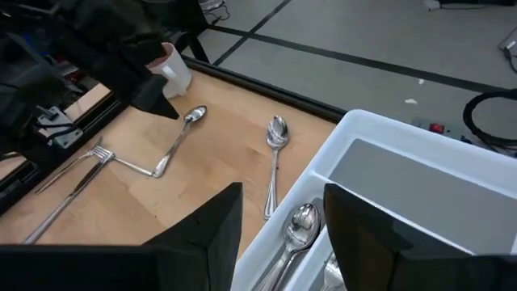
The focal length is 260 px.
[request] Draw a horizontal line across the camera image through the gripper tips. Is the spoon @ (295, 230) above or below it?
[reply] below
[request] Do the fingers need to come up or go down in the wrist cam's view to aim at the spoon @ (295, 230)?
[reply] down
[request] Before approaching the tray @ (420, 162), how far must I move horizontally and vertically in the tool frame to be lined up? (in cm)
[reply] right by 21.3 centimeters, then down by 9.1 centimeters
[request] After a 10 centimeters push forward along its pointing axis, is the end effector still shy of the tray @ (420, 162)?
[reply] yes
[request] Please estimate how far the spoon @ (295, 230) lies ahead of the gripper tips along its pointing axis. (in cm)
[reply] approx. 17.5 centimeters
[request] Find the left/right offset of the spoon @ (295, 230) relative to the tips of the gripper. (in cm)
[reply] right by 3.3 centimeters
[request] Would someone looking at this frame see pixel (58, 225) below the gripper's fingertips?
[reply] yes
